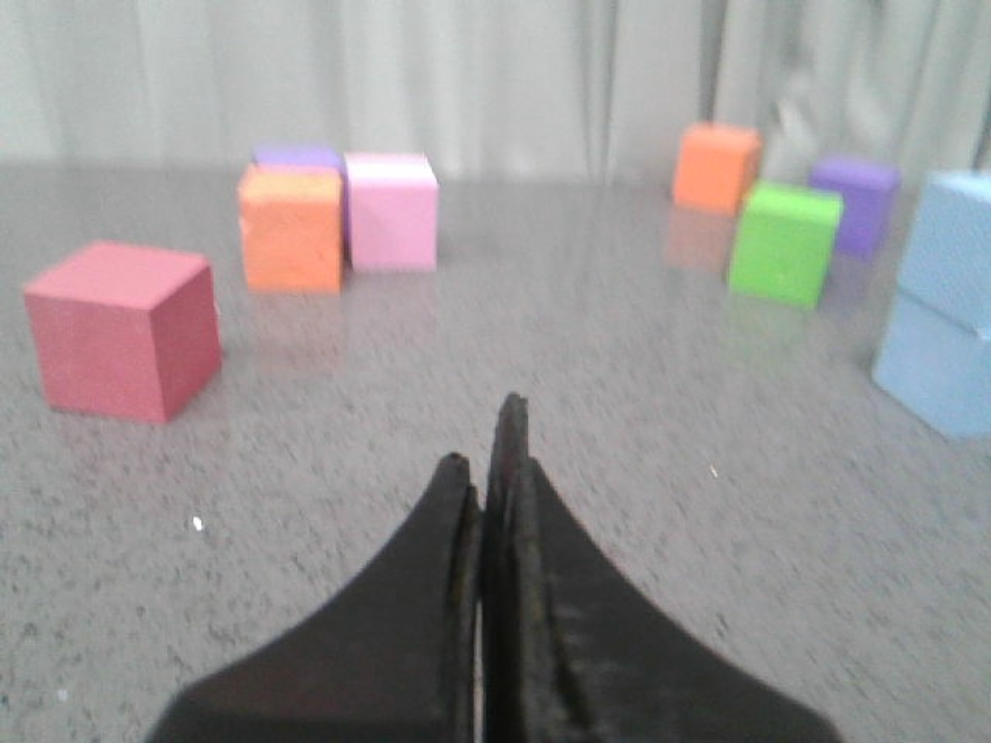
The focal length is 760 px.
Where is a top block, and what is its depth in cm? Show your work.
Location: (720, 155)
Edge pixels: (709, 211), (725, 126)
Size in the image = √((725 − 709)² + (211 − 126)²) = 86 px
Physical size ≈ 8.5 cm
Distance from the camera = focal length × physical size ÷ size in the image = 760 × 8.5 ÷ 86 = 75.1 cm
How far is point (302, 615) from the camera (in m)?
0.26
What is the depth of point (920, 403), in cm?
40.4
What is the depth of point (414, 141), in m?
0.76
